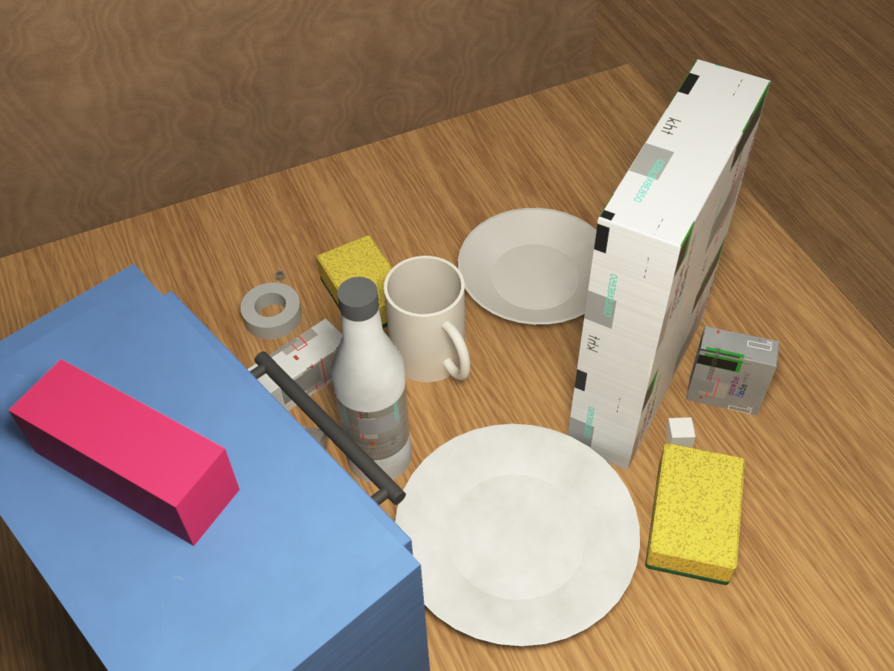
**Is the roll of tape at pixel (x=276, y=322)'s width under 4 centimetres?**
no

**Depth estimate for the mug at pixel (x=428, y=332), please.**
It's 92.6 centimetres away.

